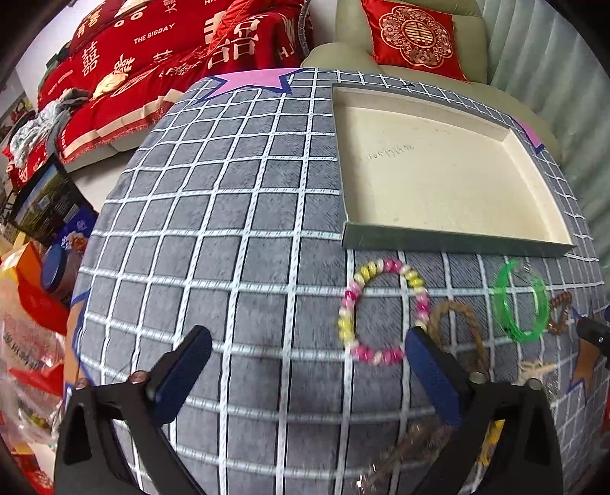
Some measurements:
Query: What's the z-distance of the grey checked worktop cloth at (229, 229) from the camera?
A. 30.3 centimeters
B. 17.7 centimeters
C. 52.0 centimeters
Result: B
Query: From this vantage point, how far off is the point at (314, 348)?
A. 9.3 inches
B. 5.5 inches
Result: B
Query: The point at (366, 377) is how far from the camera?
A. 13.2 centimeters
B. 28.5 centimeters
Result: A
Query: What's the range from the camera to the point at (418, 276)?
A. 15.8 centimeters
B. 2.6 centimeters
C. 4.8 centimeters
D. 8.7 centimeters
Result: A
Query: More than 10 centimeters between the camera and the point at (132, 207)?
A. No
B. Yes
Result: B
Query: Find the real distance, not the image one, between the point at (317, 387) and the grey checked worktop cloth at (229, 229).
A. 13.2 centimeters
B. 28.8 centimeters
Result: A
